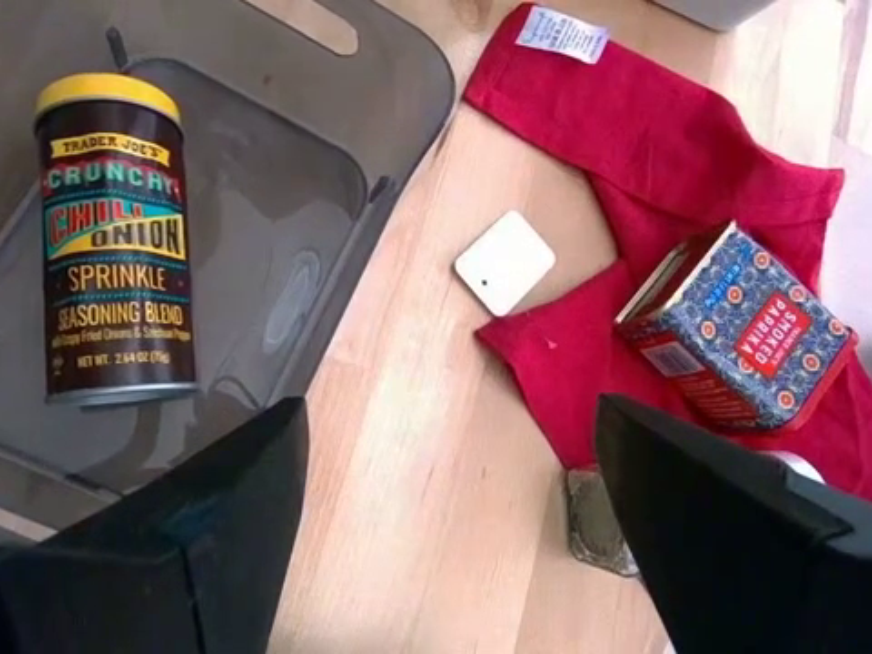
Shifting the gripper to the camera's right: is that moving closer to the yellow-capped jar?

no

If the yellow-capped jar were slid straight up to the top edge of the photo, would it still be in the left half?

yes

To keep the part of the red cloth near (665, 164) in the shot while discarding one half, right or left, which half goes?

left

